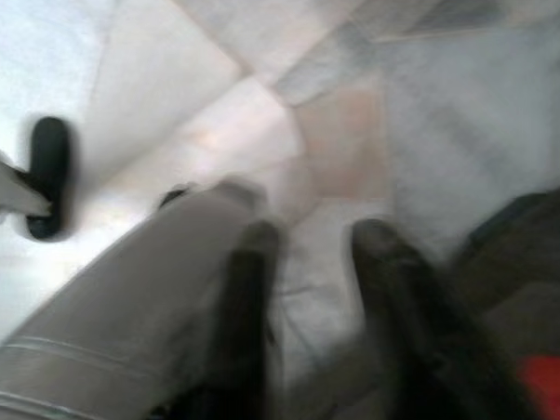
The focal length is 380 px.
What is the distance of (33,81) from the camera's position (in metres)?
0.565

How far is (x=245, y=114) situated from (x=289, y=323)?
1.191 feet

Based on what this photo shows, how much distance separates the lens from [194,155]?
0.602 m

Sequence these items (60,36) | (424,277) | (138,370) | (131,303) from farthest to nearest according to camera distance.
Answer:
(60,36), (131,303), (138,370), (424,277)

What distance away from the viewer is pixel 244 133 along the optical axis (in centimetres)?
60.3

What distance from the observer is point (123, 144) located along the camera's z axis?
0.590 m

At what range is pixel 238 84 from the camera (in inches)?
23.25

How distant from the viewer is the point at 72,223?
608 millimetres

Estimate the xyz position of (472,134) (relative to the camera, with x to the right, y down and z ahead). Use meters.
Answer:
(0.325, -0.128, 0.635)

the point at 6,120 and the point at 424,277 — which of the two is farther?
the point at 6,120

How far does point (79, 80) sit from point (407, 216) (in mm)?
570

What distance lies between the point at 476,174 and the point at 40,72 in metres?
0.720

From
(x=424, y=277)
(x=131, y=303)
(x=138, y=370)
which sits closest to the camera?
(x=424, y=277)

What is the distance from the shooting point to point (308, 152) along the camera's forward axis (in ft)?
2.021

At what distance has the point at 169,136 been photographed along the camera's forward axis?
0.594 metres

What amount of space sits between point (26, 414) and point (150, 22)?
0.592m

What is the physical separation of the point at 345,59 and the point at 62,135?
45.7cm

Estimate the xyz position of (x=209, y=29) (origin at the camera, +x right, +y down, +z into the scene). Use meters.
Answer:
(-0.107, -0.277, 0.573)

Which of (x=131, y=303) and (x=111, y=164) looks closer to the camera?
(x=131, y=303)

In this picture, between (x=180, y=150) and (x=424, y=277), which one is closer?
(x=424, y=277)

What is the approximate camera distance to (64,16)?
55.5 centimetres

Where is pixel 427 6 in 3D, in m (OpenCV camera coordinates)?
(0.234, -0.322, 0.593)

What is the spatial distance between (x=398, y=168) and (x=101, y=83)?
491 millimetres
